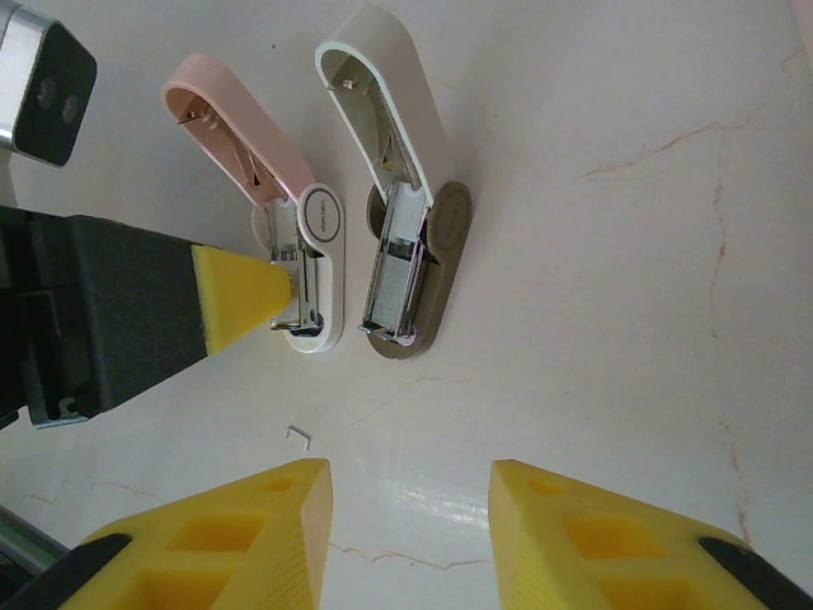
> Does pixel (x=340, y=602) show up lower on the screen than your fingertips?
yes
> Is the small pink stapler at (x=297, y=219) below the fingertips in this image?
no
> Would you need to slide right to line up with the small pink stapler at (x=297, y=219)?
no
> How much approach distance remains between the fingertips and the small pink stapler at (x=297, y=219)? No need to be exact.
about 0.11 m
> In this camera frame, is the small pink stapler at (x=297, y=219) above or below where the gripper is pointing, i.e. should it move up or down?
up
